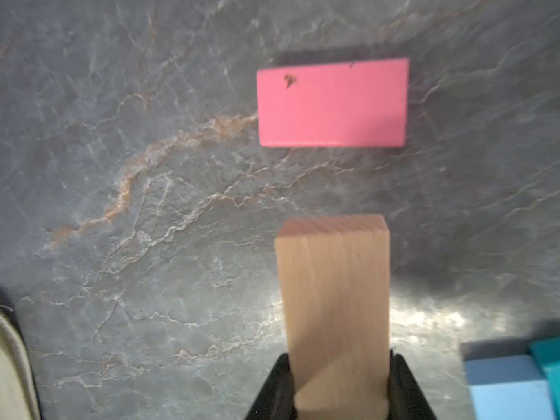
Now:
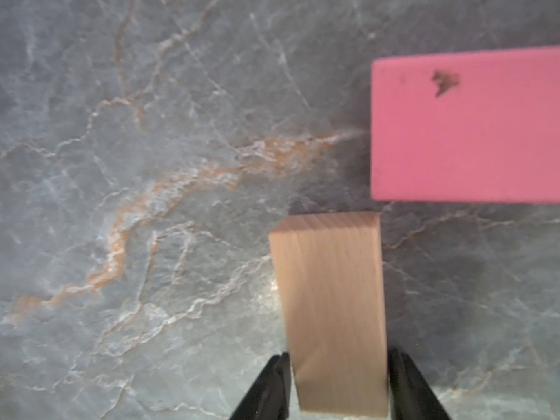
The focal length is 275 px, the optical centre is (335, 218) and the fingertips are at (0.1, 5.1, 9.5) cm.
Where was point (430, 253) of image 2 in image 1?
[309, 191]
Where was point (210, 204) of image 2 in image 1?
[183, 159]
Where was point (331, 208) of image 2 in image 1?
[252, 161]
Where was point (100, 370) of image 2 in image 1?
[103, 285]
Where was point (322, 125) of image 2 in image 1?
[246, 110]
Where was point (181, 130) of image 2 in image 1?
[169, 113]
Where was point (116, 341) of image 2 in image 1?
[116, 261]
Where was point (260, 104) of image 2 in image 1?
[213, 98]
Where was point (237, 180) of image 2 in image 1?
[199, 144]
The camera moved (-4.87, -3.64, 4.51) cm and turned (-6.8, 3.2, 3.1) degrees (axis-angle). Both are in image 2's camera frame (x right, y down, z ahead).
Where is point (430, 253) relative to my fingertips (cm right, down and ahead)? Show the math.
Same point in image 1: (309, 191)
Lens distortion: small
With the camera's turn undone = (309, 191) rotated by (6.8, -3.2, -3.1) degrees = (290, 159)
Parallax in x = 290 - 430 = -140 px
Pixels from centre = 290 - 335 = -45 px
Depth = (focal length × move right - pixels from centre × move ahead) / parallax = (275 × (-4.87) - (-45) × 4.51) / (-140) = (-1339.25 - (-202.95)) / (-140) = -1136.3 / (-140) = 8.1 cm
Right of the camera = (x - centre x) × depth / focal length = (430 - 335) × 8.1 / 275 = 2.8 cm
Down from the camera = (y - centre y) × depth / focal length = (253 - 218) × 8.1 / 275 = 1.0 cm
From the fingertips = (right, down, depth) - fingertips = (2.8, 1.0, 8.1) - (0.1, 5.1, 9.5) = (2.7, -4.1, -1.4) cm
Between the fingers? no
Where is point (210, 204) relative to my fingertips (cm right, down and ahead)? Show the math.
Same point in image 1: (183, 159)
Lens distortion: small
With the camera's turn undone = (183, 159) rotated by (6.8, -3.2, -3.1) degrees = (153, 131)
Parallax in y = 131 - 204 = -73 px
Pixels from centre = 131 - 218 = -87 px
Depth = (focal length × move down - pixels from centre × move ahead) / parallax = (275 × (-3.64) - (-87) × 4.51) / (-73) = (-1001 - (-392.37)) / (-73) = -608.63 / (-73) = 8.3 cm
Right of the camera = (x - centre x) × depth / focal length = (210 - 335) × 8.3 / 275 = -3.8 cm
Down from the camera = (y - centre y) × depth / focal length = (204 - 218) × 8.3 / 275 = -0.4 cm
From the fingertips = (right, down, depth) - fingertips = (-3.8, -0.4, 8.3) - (0.1, 5.1, 9.5) = (-3.9, -5.5, -1.2) cm
Between the fingers? no
